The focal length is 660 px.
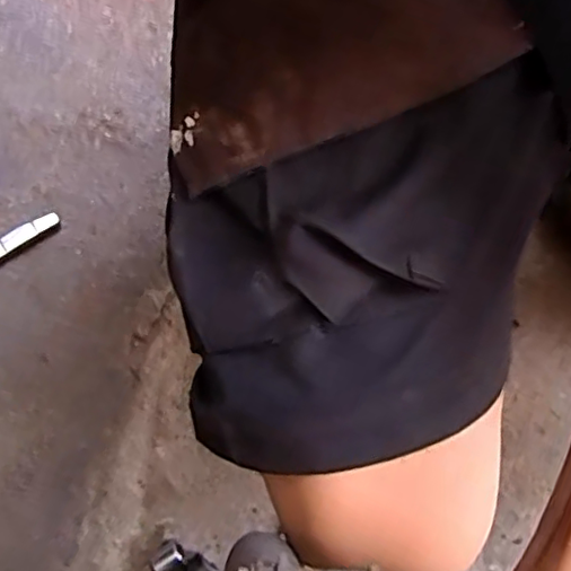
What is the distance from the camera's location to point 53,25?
64.5cm

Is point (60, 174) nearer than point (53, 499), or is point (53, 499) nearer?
point (53, 499)

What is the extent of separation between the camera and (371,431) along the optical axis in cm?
29.2

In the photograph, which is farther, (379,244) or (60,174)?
(60,174)

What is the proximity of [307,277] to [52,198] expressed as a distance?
406 mm

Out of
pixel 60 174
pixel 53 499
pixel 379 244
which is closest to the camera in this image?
pixel 379 244

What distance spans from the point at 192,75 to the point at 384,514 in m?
0.230

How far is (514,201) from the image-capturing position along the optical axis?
32.6cm

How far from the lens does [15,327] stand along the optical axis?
58.4 cm

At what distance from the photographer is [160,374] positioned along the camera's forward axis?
60.0 centimetres

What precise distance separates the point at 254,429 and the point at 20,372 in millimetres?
354

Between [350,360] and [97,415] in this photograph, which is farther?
[97,415]

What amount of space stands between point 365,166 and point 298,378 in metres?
0.101

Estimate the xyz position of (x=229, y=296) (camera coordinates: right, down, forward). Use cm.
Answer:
(-2.6, 0.4, 30.3)

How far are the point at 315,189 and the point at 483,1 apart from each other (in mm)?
125

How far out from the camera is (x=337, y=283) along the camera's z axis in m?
0.285

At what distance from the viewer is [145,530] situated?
22.55 inches

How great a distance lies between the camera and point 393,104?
30.0 centimetres

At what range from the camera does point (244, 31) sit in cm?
31.4

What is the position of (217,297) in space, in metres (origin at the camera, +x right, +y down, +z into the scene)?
(-0.032, 0.005, 0.304)

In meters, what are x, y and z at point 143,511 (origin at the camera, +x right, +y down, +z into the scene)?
(-0.120, 0.188, 0.575)

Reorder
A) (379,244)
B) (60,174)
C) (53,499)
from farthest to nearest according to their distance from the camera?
(60,174) > (53,499) > (379,244)

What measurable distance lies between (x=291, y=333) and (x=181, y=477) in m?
0.325
